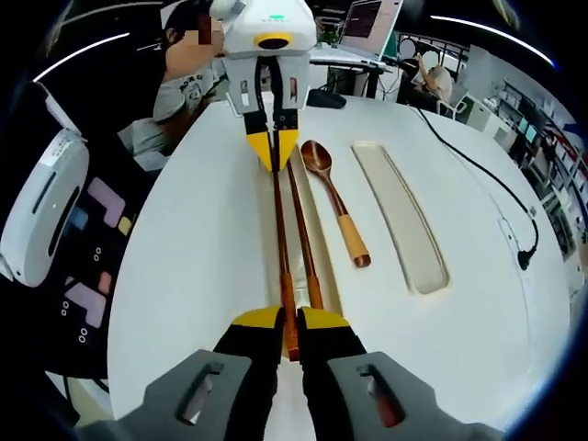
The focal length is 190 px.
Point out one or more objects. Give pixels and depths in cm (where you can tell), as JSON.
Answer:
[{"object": "loose chopstick", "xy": [304, 230], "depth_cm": 18.2}, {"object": "wooden spoon", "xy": [336, 203], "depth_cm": 20.1}, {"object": "black cable", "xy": [486, 172]}, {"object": "laptop", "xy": [367, 26]}, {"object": "held chopstick", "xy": [279, 220]}]

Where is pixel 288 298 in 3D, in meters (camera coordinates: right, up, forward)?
(-0.003, -0.052, 0.121)

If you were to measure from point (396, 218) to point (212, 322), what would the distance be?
0.212 m

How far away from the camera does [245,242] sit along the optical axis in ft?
0.595

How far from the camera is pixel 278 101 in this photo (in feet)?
0.543

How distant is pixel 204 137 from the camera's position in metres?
0.311

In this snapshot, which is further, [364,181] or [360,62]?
[360,62]

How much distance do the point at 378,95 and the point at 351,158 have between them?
170.3cm

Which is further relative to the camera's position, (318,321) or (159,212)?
(159,212)

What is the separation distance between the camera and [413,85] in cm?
140.0

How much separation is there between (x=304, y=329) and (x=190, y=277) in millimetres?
127

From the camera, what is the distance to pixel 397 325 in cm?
12.9

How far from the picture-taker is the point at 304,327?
83 millimetres

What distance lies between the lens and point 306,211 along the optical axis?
20.1 centimetres

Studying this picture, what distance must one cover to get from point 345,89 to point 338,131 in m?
2.110

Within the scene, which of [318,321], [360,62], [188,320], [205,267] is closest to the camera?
[318,321]

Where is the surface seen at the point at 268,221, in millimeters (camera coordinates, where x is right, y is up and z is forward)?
(-23, -2, 194)

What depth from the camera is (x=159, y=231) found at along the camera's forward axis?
0.189m
